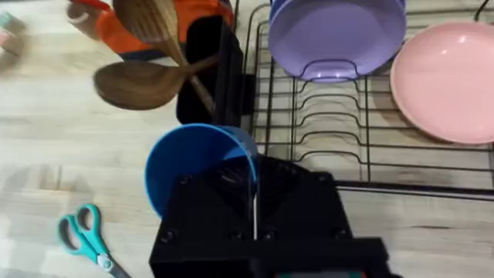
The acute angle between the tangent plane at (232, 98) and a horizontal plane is 86 deg.
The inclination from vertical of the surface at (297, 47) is 23 deg.
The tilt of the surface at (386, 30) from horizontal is 74 deg.
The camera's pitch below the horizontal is 73 deg.
